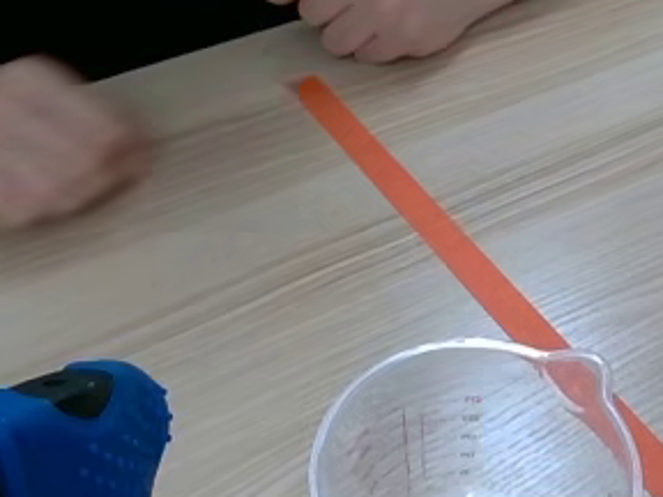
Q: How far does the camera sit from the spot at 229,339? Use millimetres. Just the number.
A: 408
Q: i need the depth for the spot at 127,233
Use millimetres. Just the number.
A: 466
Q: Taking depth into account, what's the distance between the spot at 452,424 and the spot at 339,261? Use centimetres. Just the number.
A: 16.0
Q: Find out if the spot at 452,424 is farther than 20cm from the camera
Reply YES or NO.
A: YES.
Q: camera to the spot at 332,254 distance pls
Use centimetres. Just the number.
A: 44.3
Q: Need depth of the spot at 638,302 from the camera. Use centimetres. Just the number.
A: 40.3
